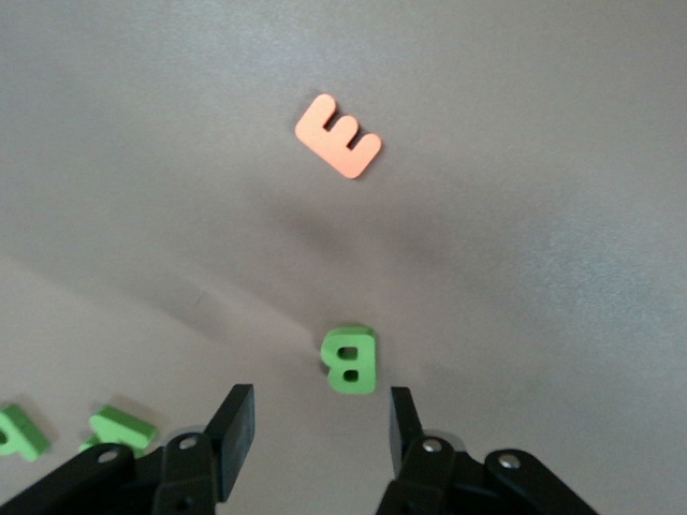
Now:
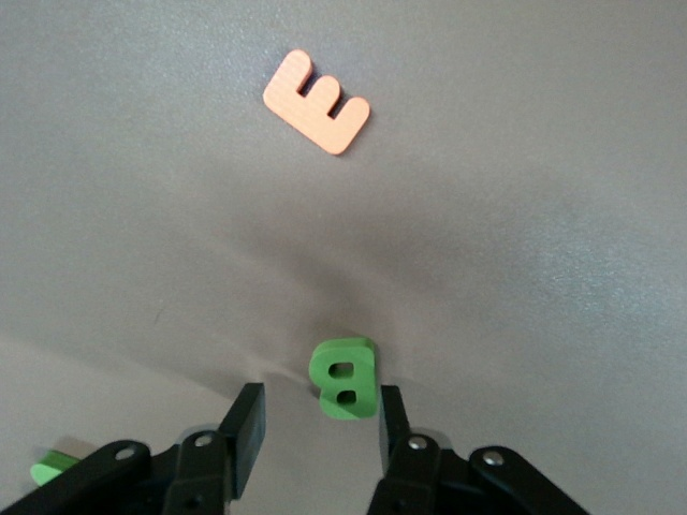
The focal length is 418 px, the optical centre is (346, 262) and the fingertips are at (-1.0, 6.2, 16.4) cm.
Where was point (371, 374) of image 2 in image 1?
[373, 358]
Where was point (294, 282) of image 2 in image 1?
[312, 279]
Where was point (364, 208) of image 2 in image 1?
[373, 221]
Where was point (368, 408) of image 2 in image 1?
[369, 385]
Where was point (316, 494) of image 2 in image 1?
[321, 455]
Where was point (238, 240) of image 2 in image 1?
[268, 242]
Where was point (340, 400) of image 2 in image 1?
[345, 377]
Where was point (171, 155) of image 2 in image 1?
[217, 170]
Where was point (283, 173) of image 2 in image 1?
[308, 190]
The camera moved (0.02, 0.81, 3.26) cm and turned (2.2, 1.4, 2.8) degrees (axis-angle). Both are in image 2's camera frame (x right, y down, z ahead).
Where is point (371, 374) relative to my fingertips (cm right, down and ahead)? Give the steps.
Same point in image 1: (373, 358)
Lens distortion: small
With the camera's turn undone = (373, 358) rotated by (-2.2, -1.4, -2.8) degrees = (368, 374)
Shift in x = 368 - 371 = -3 px, too small to triangulate
Estimated depth ≈ 15.9 cm
Right of the camera = (x - centre x) * depth / focal length = (371 - 346) * 15.9 / 418 = 1.0 cm
Down from the camera = (y - centre y) * depth / focal length = (374 - 262) * 15.9 / 418 = 4.3 cm
Offset = (right, down, depth) - fingertips = (1.0, 4.3, 15.9) - (-1.0, 6.2, 16.4) = (2.0, -1.9, -0.5) cm
Would the fingertips close on that exact spot? no
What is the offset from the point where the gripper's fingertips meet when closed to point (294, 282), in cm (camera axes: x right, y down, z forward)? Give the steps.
Same point in image 1: (312, 279)
Lens distortion: small
With the camera's turn undone = (312, 279) rotated by (-2.2, -1.4, -2.8) degrees = (303, 297)
Shift in y = 297 - 282 = 15 px
Pixels from centre = 297 - 262 = 35 px
Depth = (focal length * move down - pixels from centre * move ahead) / shift = (418 * 0.81 - 35 * 3.26) / 15 = (338.58 - 114.1) / 15 = 224.48 / 15 = 15.0 cm
Right of the camera = (x - centre x) * depth / focal length = (294 - 346) * 15.0 / 418 = -1.9 cm
Down from the camera = (y - centre y) * depth / focal length = (282 - 262) * 15.0 / 418 = 0.7 cm
Offset = (right, down, depth) - fingertips = (-1.9, 0.7, 15.0) - (-1.0, 6.2, 16.4) = (-0.9, -5.5, -1.4) cm
Would the fingertips close on that exact spot? no
